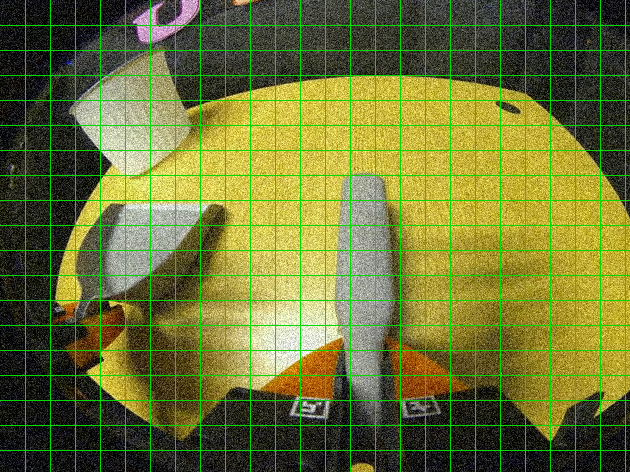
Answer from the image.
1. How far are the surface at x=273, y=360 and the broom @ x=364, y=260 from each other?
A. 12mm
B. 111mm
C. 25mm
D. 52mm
B. 111mm
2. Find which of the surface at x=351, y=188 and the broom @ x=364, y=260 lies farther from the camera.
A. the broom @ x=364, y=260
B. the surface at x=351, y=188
B. the surface at x=351, y=188
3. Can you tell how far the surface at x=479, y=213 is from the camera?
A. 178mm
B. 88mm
A. 178mm
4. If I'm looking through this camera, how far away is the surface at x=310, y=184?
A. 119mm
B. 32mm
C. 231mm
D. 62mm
C. 231mm
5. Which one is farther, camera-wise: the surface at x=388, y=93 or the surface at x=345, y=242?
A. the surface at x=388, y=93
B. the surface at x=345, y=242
A. the surface at x=388, y=93
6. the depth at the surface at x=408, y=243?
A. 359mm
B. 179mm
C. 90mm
B. 179mm
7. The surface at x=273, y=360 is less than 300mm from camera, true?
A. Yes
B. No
A. Yes
